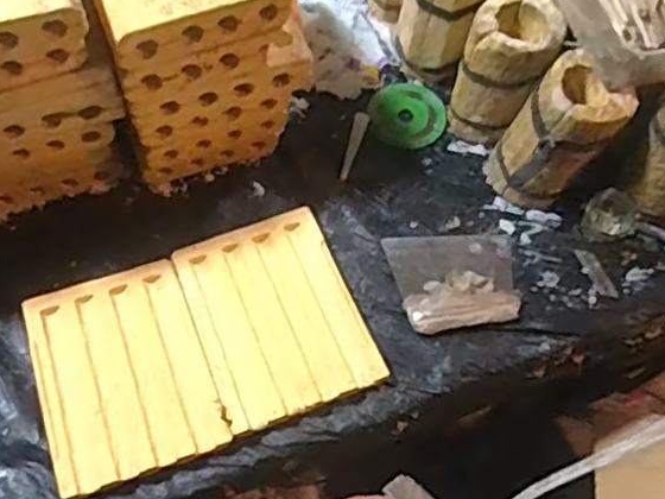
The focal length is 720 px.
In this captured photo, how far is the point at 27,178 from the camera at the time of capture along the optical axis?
2.450 feet

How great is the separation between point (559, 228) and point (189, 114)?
1.379 feet

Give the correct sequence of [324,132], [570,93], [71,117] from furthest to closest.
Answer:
[324,132] > [570,93] > [71,117]

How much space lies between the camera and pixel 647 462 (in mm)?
847

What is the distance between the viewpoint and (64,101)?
2.111 feet

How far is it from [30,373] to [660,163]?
65.3cm

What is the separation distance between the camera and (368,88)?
881 mm

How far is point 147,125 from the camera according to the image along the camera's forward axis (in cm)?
69.1

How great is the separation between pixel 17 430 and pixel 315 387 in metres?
0.287

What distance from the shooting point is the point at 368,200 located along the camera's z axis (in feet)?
2.649

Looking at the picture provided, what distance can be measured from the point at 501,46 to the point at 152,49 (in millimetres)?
349

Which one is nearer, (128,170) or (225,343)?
(225,343)

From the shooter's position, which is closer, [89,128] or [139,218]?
[89,128]

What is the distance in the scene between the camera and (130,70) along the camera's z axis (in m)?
0.603

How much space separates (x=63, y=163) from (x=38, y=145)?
0.051 meters

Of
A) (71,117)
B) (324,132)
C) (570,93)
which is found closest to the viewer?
(71,117)

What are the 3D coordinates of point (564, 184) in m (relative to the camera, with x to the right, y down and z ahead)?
(0.243, -0.069, 0.781)

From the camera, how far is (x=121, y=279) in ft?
2.405

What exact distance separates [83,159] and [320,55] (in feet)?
1.047

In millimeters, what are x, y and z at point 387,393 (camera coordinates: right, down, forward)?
(52, 141, 709)

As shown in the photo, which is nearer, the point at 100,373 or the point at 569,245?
the point at 100,373

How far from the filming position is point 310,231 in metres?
0.771

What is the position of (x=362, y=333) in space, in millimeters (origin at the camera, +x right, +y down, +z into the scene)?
(29, 83, 720)
